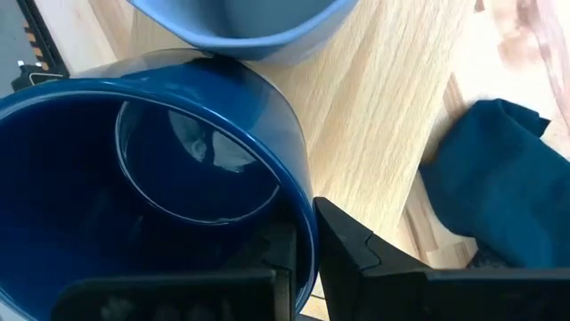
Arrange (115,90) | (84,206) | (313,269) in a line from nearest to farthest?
1. (115,90)
2. (313,269)
3. (84,206)

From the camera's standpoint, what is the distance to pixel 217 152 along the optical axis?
5.80 inches

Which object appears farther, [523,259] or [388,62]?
[523,259]

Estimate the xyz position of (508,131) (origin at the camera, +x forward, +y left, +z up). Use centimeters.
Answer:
(27.4, -21.5, 2.7)

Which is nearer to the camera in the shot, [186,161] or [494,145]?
[186,161]

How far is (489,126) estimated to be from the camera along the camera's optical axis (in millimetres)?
281

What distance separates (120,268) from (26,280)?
0.031 m

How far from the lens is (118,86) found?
64 millimetres

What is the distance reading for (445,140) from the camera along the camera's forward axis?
296 mm

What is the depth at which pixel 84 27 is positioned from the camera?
0.336m

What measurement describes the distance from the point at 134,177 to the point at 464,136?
0.962ft

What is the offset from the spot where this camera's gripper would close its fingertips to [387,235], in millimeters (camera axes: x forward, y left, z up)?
(78, -57, -30)

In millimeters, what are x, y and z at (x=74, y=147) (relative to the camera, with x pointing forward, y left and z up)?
(116, 84, 5)

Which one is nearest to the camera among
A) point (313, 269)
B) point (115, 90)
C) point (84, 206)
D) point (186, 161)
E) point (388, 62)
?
point (115, 90)

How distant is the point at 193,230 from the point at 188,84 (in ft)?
0.303

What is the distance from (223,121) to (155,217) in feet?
0.321

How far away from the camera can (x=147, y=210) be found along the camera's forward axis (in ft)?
0.474

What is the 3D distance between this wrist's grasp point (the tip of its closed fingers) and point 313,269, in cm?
2.8

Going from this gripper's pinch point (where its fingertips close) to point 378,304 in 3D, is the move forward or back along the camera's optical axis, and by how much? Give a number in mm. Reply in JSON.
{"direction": "back", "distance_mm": 55}

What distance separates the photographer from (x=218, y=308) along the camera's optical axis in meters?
0.036

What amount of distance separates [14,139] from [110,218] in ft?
0.169

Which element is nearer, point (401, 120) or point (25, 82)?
point (401, 120)

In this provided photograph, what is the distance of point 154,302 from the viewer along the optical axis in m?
0.036

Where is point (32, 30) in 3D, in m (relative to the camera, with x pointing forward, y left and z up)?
(0.332, 0.290, 0.149)

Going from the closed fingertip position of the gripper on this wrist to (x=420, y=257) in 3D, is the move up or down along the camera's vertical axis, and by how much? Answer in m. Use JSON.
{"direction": "down", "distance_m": 0.094}

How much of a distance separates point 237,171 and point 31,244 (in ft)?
0.277

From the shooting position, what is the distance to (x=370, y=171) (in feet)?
0.591
